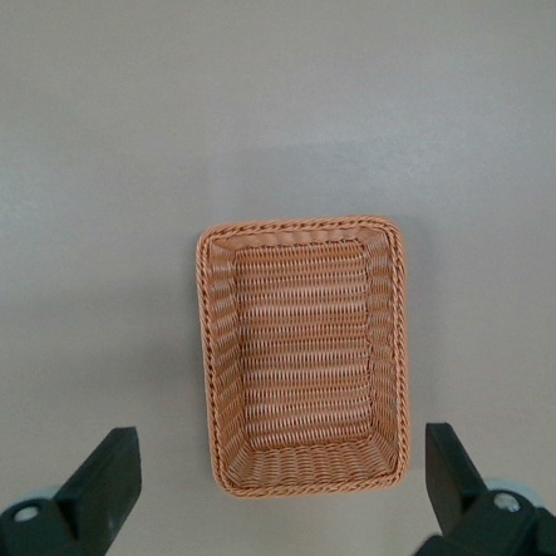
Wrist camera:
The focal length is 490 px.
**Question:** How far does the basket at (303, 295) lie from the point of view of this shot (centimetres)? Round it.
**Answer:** 63

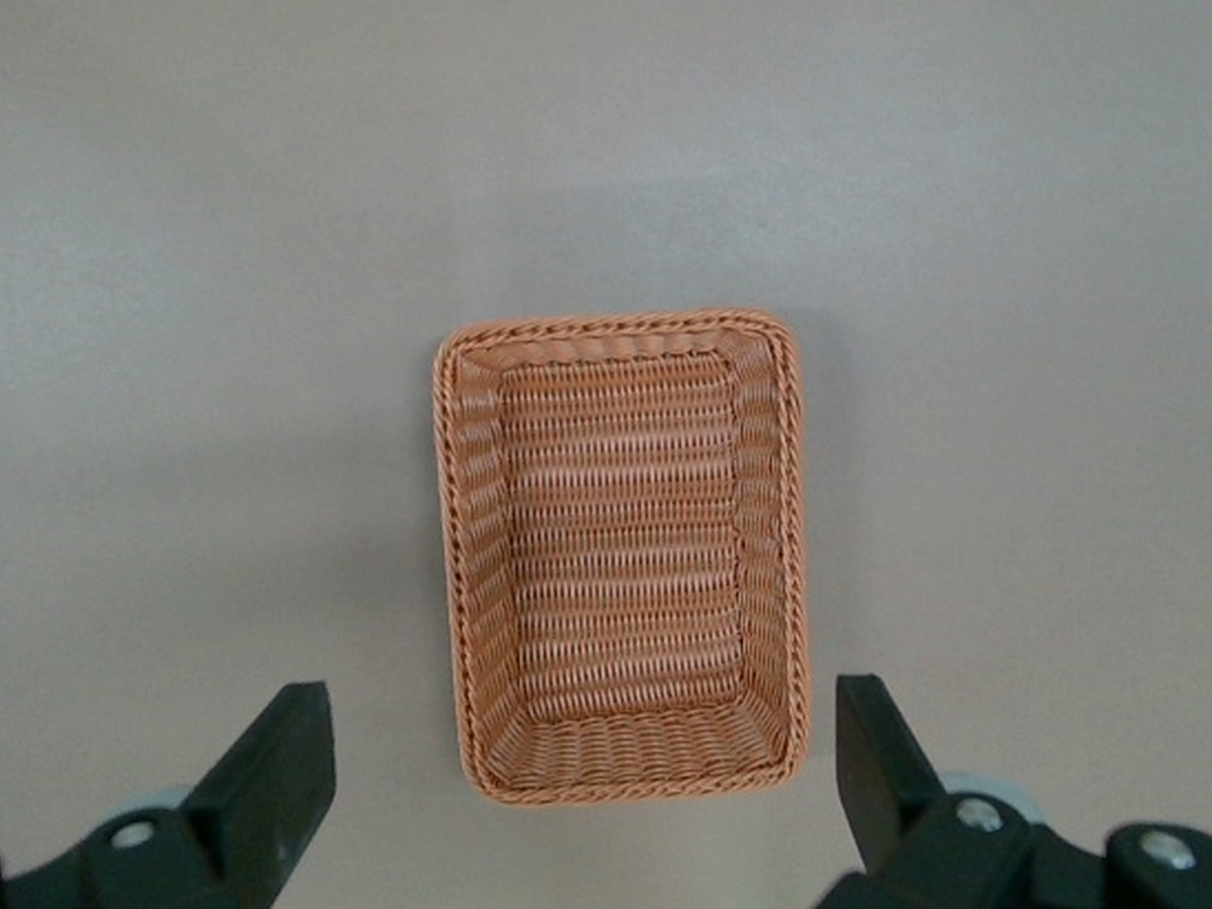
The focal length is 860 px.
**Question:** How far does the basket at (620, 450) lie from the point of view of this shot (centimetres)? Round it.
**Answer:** 63

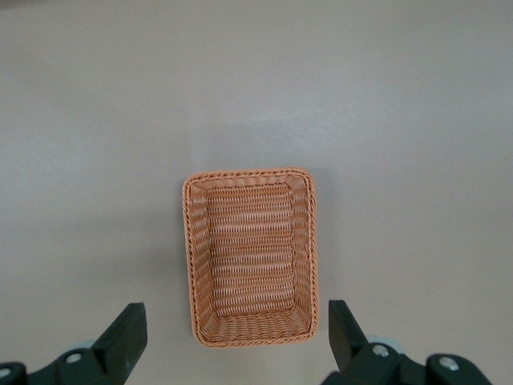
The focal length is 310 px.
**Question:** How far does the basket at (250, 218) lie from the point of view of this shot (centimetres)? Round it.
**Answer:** 63

